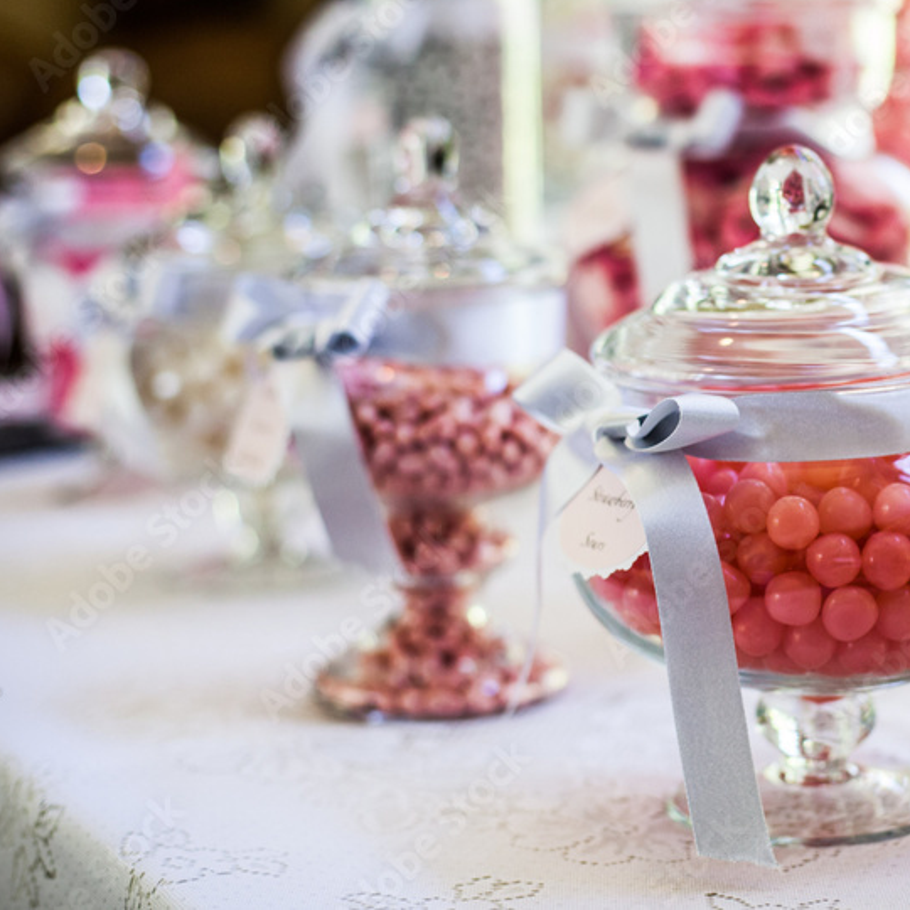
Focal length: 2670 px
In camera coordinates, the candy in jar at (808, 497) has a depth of 94.2 cm.
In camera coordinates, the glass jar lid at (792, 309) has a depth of 97.1 cm.
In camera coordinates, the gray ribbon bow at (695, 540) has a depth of 93.1 cm.
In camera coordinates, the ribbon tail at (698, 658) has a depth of 93.8 cm.
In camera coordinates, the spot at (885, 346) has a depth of 96.7 cm.
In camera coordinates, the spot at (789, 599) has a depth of 93.6 cm.
